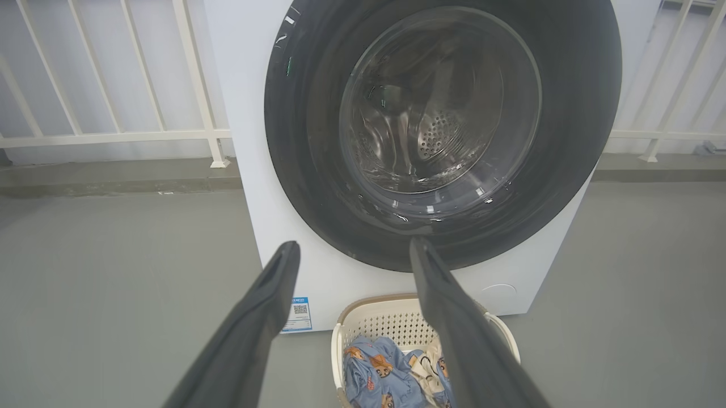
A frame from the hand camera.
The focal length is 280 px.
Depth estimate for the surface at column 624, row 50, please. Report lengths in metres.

0.371 metres.

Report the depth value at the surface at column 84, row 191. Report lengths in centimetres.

103.6 centimetres.

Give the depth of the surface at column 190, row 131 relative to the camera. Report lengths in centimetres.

107.0 centimetres.

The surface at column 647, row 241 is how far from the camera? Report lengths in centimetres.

92.4 centimetres.

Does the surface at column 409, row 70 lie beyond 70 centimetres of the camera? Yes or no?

No.

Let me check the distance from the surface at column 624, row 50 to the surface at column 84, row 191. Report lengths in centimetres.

159.2 centimetres.

